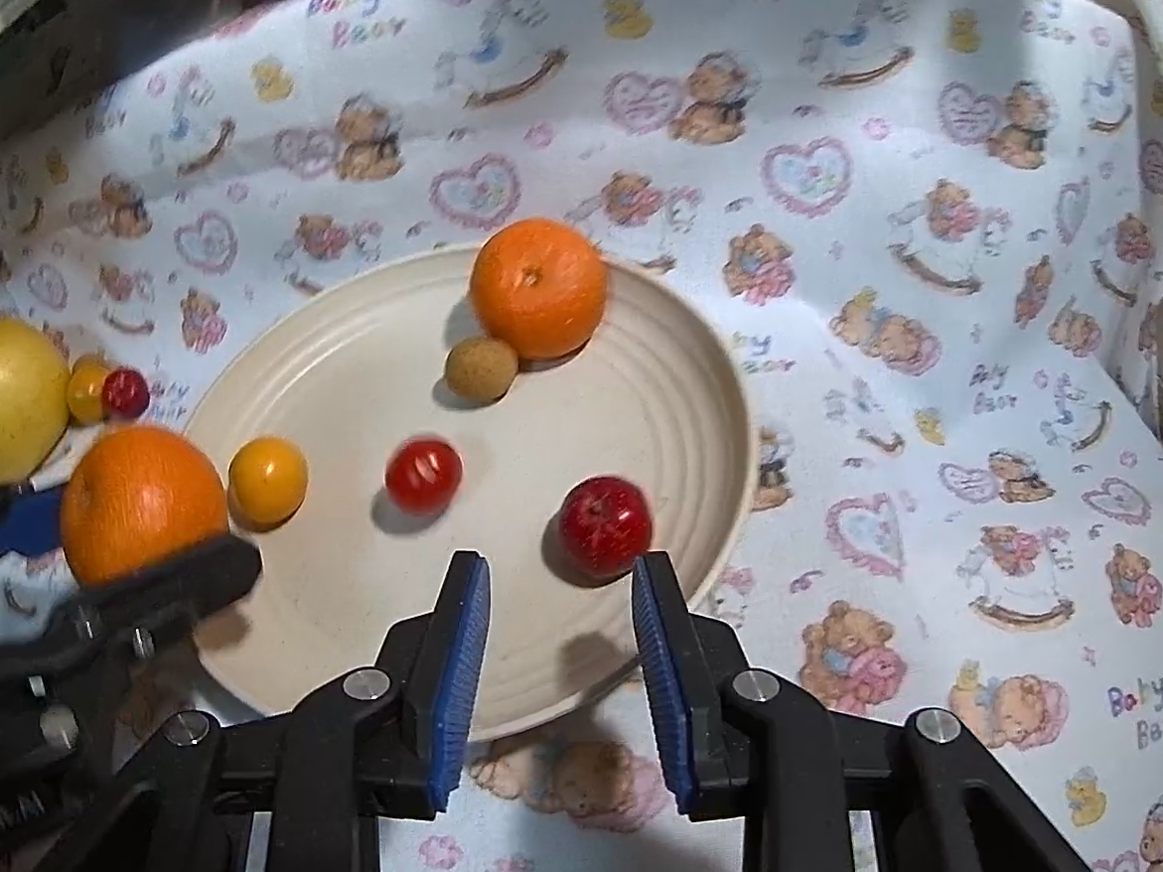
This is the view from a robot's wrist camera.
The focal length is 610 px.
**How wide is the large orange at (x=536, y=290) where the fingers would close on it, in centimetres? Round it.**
~5 centimetres.

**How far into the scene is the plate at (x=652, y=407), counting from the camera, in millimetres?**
~202 millimetres.

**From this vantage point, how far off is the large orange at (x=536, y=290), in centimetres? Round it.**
~20 centimetres.

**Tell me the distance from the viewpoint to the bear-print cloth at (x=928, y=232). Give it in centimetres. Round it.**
~20 centimetres.

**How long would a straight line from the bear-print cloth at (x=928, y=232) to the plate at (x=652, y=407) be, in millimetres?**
~134 millimetres.

